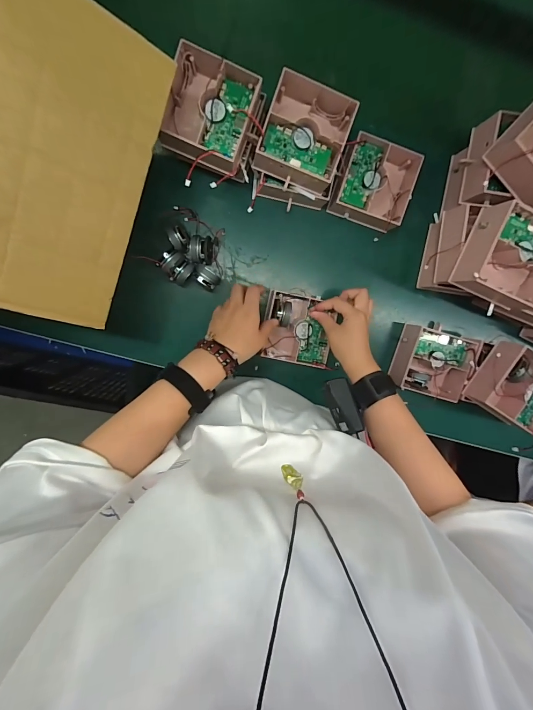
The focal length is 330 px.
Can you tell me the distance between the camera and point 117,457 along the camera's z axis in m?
0.305

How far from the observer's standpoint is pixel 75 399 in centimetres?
86.0

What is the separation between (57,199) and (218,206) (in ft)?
0.721

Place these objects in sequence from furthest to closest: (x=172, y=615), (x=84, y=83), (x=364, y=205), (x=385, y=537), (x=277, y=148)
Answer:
(x=364, y=205)
(x=277, y=148)
(x=84, y=83)
(x=385, y=537)
(x=172, y=615)

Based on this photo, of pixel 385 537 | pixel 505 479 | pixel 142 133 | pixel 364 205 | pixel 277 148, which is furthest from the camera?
pixel 505 479

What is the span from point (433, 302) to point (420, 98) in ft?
1.075

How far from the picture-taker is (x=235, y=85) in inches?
14.89

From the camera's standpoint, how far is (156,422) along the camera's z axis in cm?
33.1

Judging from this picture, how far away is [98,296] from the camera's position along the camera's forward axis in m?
0.356

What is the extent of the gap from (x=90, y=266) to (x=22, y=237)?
0.203 feet

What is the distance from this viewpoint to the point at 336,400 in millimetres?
408

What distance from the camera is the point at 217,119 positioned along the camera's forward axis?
38.1 centimetres

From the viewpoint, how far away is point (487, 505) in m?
0.327

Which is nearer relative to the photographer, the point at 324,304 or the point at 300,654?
the point at 300,654

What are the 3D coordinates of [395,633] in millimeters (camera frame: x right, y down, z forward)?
(67, 144, 177)

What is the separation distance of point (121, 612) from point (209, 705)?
2.08 inches

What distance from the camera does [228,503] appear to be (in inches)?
8.59

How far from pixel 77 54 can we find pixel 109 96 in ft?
0.112

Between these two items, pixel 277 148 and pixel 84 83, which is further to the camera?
pixel 277 148

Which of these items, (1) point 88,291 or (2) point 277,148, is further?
(2) point 277,148

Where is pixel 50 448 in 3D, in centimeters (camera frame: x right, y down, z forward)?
(-18.8, 8.0, 28.6)

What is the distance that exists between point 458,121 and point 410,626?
636 millimetres

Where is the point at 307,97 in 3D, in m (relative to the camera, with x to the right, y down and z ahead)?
(0.050, -0.320, 0.396)
